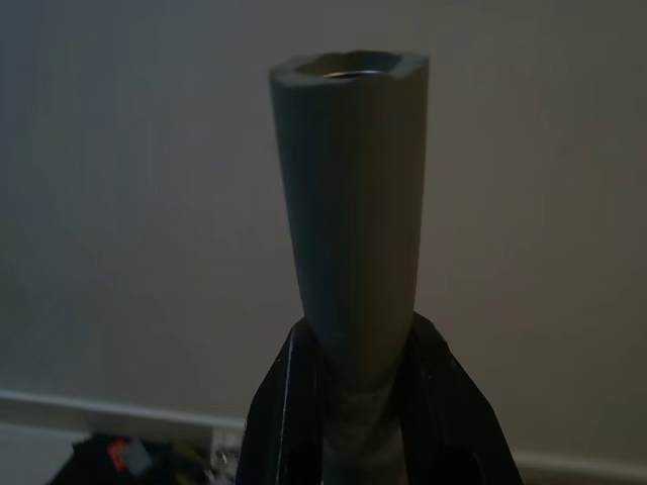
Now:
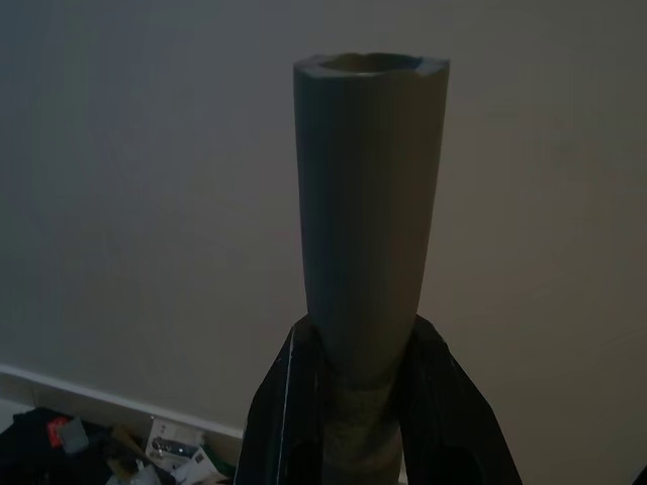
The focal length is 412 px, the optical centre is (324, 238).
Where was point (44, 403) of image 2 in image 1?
[100, 428]
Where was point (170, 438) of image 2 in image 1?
[232, 445]
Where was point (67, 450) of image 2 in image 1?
[132, 471]
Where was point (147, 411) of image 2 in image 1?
[205, 423]
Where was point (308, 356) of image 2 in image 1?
on the gripper
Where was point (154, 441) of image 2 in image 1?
[217, 450]
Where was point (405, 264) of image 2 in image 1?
on the gripper
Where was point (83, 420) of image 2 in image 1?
[142, 440]
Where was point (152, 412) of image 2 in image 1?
[210, 423]
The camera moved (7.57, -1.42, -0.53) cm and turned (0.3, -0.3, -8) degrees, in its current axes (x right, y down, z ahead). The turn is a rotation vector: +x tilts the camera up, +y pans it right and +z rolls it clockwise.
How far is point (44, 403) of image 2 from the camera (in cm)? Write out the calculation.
Match in image 1: (100, 428)
Lens distortion: small
Without the rotation = (100, 428) rotated by (-0.3, 0.3, 8) degrees = (78, 397)
Shift in x = 78 − 44 = 34 px
Pixels from centre = 78 − 324 = -246 px
Depth = (focal length × move right − pixels from centre × move ahead) ÷ shift = (412 × 7.57 − (-246) × (-0.53)) ÷ 34 = (3118.84 − 130.38) ÷ 34 = 2988.46 ÷ 34 = 87.9 cm
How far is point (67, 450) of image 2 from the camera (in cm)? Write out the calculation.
Match in image 1: (132, 471)
Lens distortion: small
Without the rotation = (132, 471) rotated by (-0.3, 0.3, 8) degrees = (103, 444)
Shift in x = 103 − 67 = 36 px
Pixels from centre = 103 − 324 = -221 px
Depth = (focal length × move right − pixels from centre × move ahead) ÷ shift = (412 × 7.57 − (-221) × (-0.53)) ÷ 36 = (3118.84 − 117.13) ÷ 36 = 3001.71 ÷ 36 = 83.4 cm
